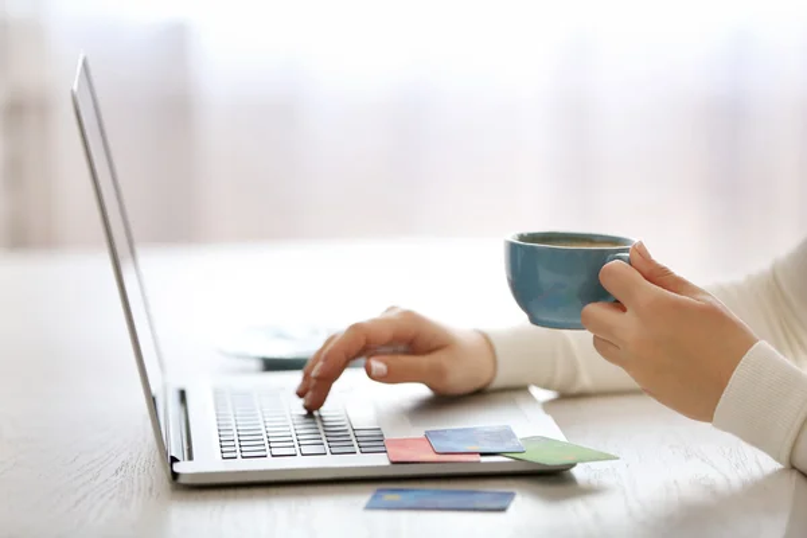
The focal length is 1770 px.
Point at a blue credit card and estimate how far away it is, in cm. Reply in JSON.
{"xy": [440, 499], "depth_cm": 99.1}
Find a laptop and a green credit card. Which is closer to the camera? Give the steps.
Laptop: at (269, 402), depth ≈ 119.6 cm
Green credit card: at (557, 452), depth ≈ 105.2 cm
Comparison: 105.2 < 119.6
Answer: green credit card
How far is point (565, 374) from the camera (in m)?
1.251
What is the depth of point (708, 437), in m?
1.122
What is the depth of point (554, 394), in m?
1.259
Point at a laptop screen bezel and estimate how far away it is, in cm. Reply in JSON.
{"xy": [116, 258], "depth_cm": 104.3}
